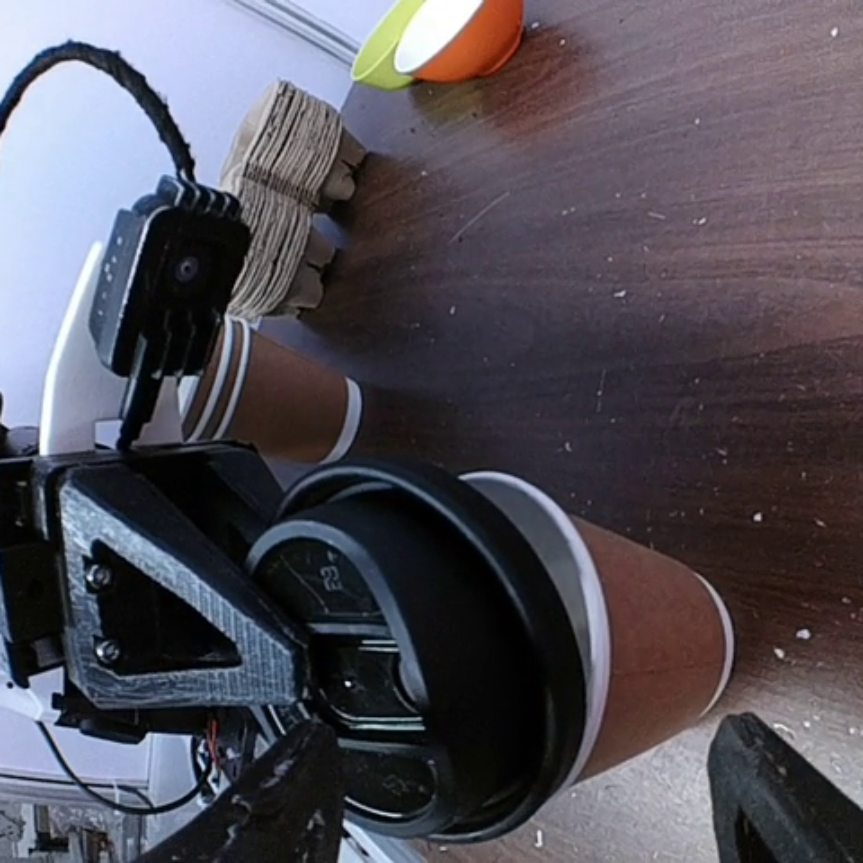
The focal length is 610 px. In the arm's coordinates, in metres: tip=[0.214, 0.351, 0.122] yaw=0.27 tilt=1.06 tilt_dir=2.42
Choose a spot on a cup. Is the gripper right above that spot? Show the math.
Cup: at (261, 394)
Where the gripper would land: (569, 747)
Gap right in the image ≈ -0.241 m
Gap up in the image ≈ 0.167 m
Image right, in the arm's axes = (cos(yaw), sin(yaw)) = (cos(0.27), sin(0.27)) = (0.964, 0.267)
Image up, in the arm's axes = (-sin(yaw), cos(yaw)) = (-0.267, 0.964)
Move = gap right × image right + gap up × image up = -0.241 × (0.964, 0.267) + 0.167 × (-0.267, 0.964) = (-0.277, 0.097) m
Goal = tip + move = (0.214, 0.351) + (-0.277, 0.097) = (-0.063, 0.448) m
Length of the move = √((-0.277)² + 0.097²) = 0.293 m
Lined up (within 0.02 m)? 0.293 ≥ 0.02, so no
